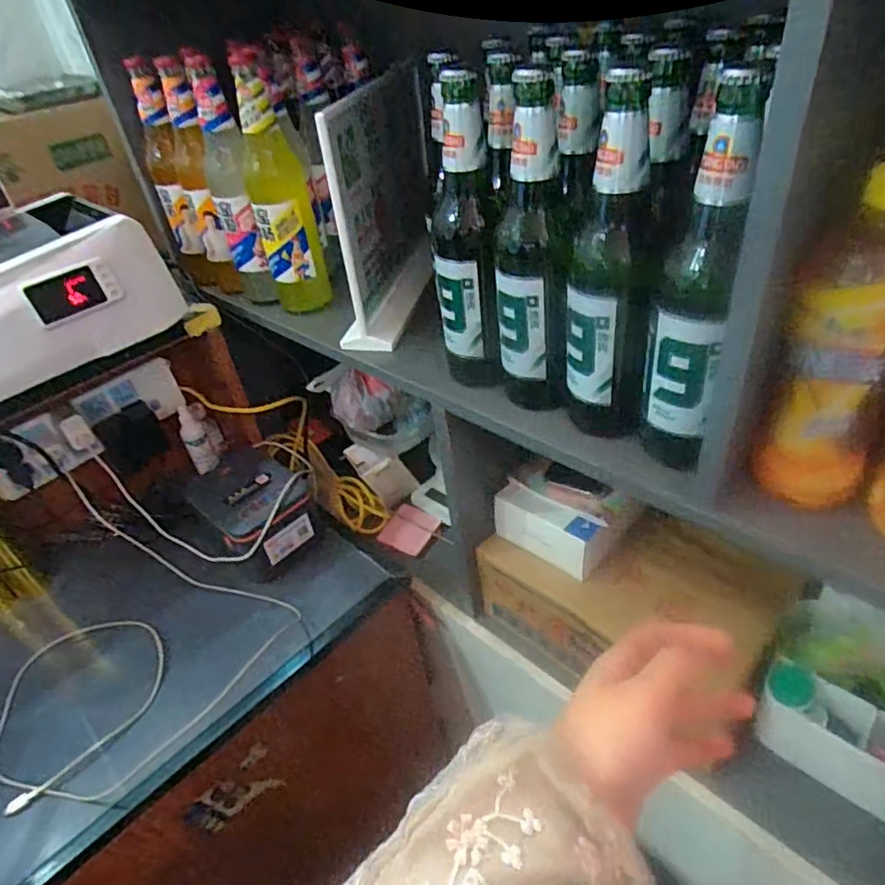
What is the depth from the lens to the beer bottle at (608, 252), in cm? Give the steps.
Edge pixels: (622, 66), (598, 436)
Real span across the line of sight ~ 27.8 cm
Span in pixels = sqrt((622 - 598)**2 + (436 - 66)**2) = 371 px
Focal length ~ 600 px
Distance from the camera = focal length * real span / span in pixels = 600 * 27.8 / 371 = 45.0 cm
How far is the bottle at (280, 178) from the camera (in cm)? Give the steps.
Edge pixels: (235, 43), (312, 312)
Real span across the line of sight ~ 31.8 cm
Span in pixels = sqrt((312 - 235)**2 + (312 - 43)**2) = 280 px
Distance from the camera = focal length * real span / span in pixels = 600 * 31.8 / 280 = 68.1 cm
